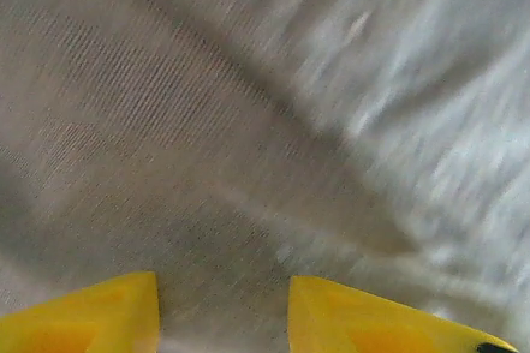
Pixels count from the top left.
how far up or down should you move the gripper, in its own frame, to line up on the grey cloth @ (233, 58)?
4.7 centimetres up

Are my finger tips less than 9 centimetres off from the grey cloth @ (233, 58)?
Yes

